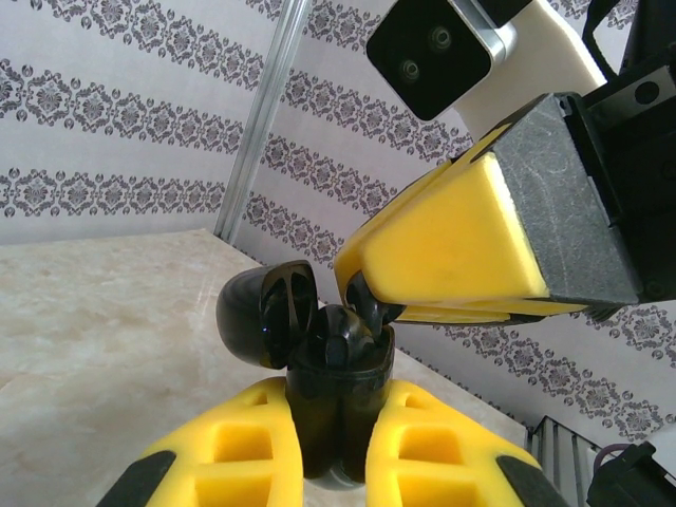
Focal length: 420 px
In three-dimensional space, how far apart are the spot at <608, 260> and the black charging case at <338, 406>?
8.0 centimetres.
Figure out whether the black charging case at <338, 406> or the black stemmed earbud at <362, 299> is nearer the camera.
The black charging case.
the spot at <174, 133> further than 200 centimetres from cam
Write 1 for yes and 0 for no.
0
How far away does the spot at <608, 260> sit from the point where this was shot?
10.4 centimetres.
How far are the spot at <174, 133> and the black stemmed earbud at <362, 299> from each other?
72.8 centimetres.
How much farther off is the spot at <280, 107> than the spot at <45, 452>?
53.9 centimetres.
quick check: the spot at <25, 211> or the spot at <158, 190> closer to cam?
The spot at <25, 211>.
Please tell me the depth of the spot at <219, 394> as seen from the camera.
45.5 centimetres.
